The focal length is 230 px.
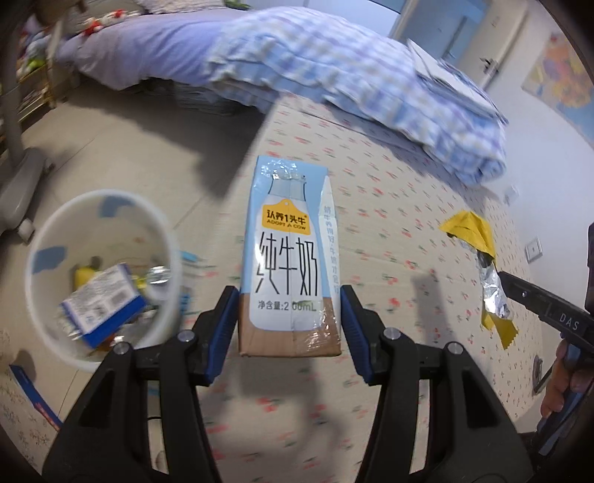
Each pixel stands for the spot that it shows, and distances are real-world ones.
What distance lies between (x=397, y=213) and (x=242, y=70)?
1.315 feet

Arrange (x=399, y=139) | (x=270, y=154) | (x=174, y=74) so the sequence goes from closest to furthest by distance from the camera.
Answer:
(x=270, y=154)
(x=399, y=139)
(x=174, y=74)

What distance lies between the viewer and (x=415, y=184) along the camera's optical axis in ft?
1.139

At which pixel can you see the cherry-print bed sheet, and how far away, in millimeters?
(401, 208), 297 millimeters

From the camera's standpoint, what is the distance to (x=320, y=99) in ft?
1.233

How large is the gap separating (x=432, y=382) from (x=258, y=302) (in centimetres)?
8.3

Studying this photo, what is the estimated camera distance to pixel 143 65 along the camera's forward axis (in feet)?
1.628

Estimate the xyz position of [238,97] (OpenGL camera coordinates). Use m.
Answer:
(-0.125, 0.344, -0.496)

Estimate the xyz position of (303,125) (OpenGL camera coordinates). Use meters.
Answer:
(0.025, 0.174, -0.337)

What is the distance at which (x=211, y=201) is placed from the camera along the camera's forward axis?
1.963ft

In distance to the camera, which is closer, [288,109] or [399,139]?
[288,109]

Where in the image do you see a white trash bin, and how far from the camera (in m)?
[100, 275], 0.178 m

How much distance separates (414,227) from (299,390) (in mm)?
252

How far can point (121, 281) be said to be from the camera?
0.639 ft

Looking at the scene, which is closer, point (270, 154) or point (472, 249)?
point (270, 154)

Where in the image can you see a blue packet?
(33,398)

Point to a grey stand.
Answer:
[22, 178]

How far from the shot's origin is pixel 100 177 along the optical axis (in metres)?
0.527

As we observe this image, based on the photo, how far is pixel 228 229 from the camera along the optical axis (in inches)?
8.09

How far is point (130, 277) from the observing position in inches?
8.09

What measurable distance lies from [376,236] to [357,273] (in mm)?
59
